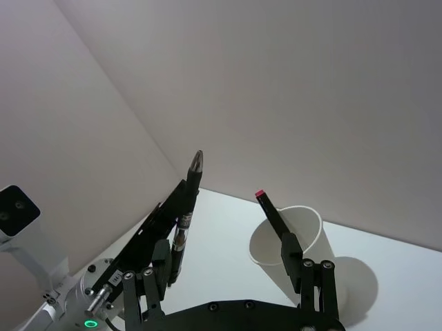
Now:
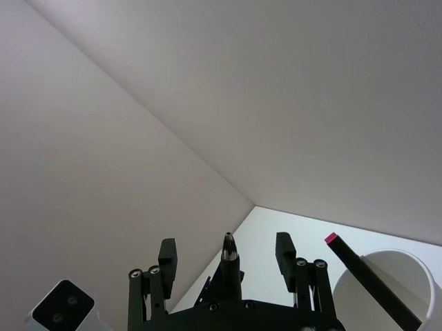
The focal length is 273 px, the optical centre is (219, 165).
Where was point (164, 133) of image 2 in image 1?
[111, 92]
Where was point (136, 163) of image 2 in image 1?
[75, 114]
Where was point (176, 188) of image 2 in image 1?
[112, 149]
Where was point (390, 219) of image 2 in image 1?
[300, 199]
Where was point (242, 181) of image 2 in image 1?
[181, 155]
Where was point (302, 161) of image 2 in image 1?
[245, 139]
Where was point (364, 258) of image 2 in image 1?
[279, 212]
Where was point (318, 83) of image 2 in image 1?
[279, 71]
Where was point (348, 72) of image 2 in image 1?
[303, 67]
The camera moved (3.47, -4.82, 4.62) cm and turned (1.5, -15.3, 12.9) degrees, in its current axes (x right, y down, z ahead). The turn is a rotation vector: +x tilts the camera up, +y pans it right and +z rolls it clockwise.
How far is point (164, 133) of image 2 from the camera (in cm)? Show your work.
Same point in image 1: (111, 92)
Lens distortion: small
Without the rotation = (111, 92) rotated by (-1.5, 15.3, -12.9) degrees = (177, 121)
Shift in x = 177 - 164 = 13 px
Pixels from centre = 177 - 219 = -42 px
Depth = (focal length · move right - pixels from centre · move ahead) / shift = (273 · 3.47 - (-42) · 4.62) / 13 = (947.31 - (-194.04)) / 13 = 1141.35 / 13 = 87.8 cm
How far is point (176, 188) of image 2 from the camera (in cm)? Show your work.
Same point in image 1: (112, 149)
Lens distortion: small
Without the rotation = (112, 149) rotated by (-1.5, 15.3, -12.9) degrees = (189, 172)
Shift in y = 172 - 188 = -16 px
Pixels from centre = 172 - 165 = 7 px
Depth = (focal length · move down - pixels from centre · move ahead) / shift = (273 · (-4.82) - 7 · 4.62) / (-16) = (-1315.86 - 32.34) / (-16) = -1348.2 / (-16) = 84.3 cm
